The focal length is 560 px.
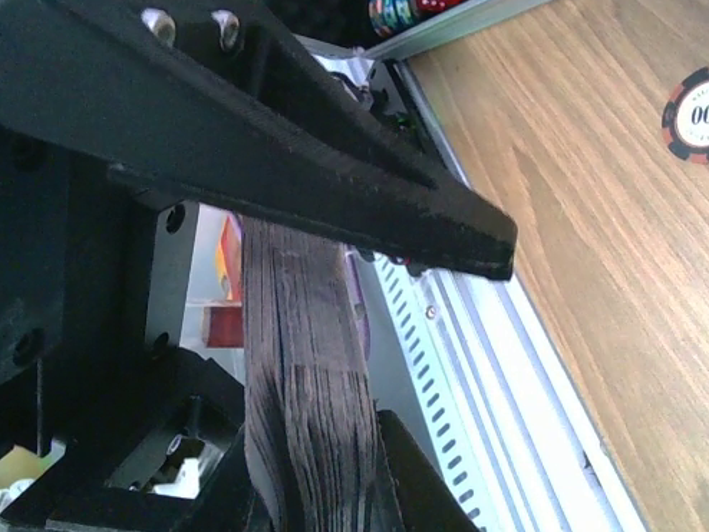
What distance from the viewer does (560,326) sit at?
0.985 ft

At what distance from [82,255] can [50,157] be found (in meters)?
0.039

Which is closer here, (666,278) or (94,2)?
(94,2)

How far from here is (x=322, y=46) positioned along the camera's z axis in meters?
0.447

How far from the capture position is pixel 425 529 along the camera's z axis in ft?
0.193

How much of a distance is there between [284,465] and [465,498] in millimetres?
322

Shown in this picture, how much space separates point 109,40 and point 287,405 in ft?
0.170

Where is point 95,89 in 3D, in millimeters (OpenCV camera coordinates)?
(-33, -22, 68)

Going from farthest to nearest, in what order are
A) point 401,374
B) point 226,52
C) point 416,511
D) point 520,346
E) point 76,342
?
point 401,374 → point 520,346 → point 76,342 → point 226,52 → point 416,511

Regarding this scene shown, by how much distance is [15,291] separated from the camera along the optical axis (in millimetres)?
94

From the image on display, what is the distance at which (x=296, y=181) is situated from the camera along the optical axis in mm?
76

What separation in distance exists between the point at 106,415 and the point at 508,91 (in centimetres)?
29.5

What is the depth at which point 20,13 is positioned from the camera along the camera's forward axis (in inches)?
2.50

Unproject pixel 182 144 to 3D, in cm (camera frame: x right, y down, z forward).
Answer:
(-2.2, -1.6, 7.2)

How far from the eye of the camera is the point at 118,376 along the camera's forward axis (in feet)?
0.498

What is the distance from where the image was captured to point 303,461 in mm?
71

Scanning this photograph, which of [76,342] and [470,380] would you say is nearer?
[76,342]
